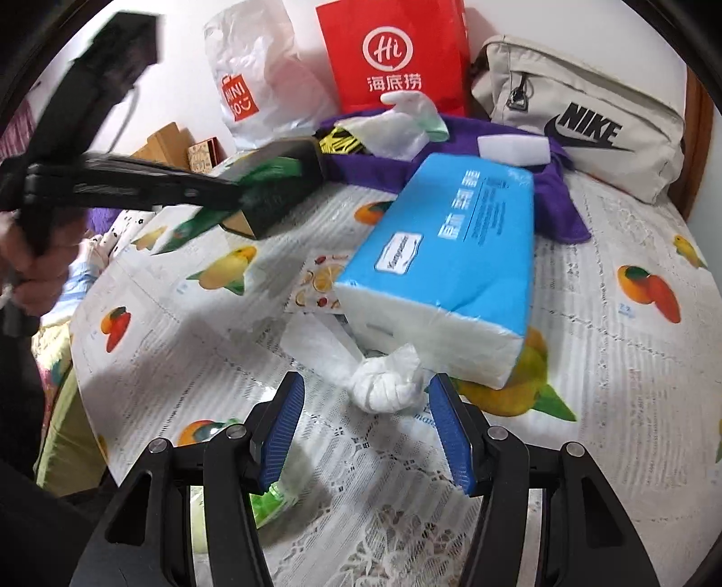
The surface at (308, 503) is at a depth of 111 millimetres.
The depth of the surface at (213, 309) is 206 millimetres.
Seen from the camera, the surface at (208, 374) lies at a depth of 167 millimetres.
From the viewpoint of this photo, the surface at (509, 93) is 272 millimetres away.
The nearer to the camera, of the surface at (281, 466) and the surface at (274, 304), is the surface at (281, 466).
The surface at (308, 503) and the surface at (274, 304) sit about 138 millimetres from each other.
Taking depth into account, the surface at (213, 309) and the surface at (533, 298) are 243 millimetres apart.
From the viewpoint of this photo, the surface at (533, 298) is 165 millimetres away.
